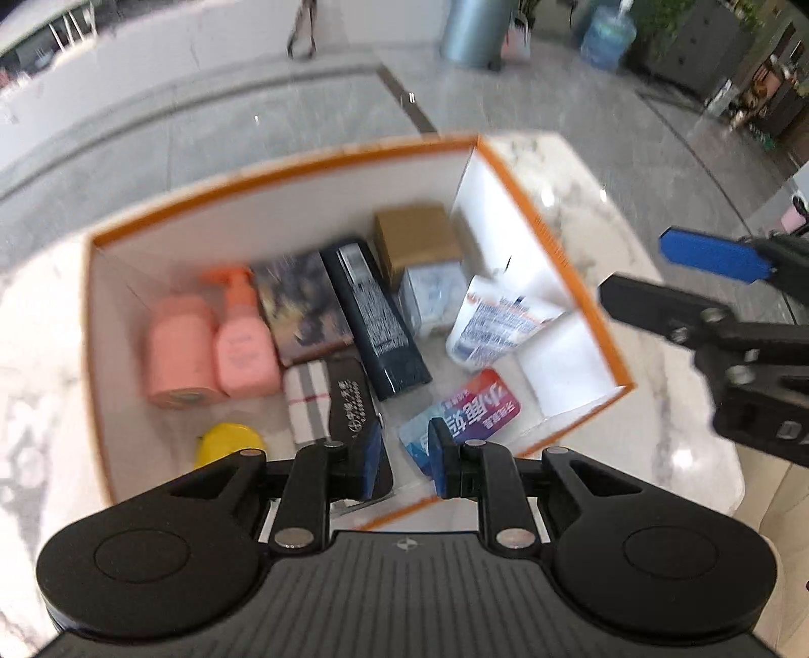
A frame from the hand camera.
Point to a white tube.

498,319

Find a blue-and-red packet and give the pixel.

465,413

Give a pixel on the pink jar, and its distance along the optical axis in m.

177,350, 0.20 meters

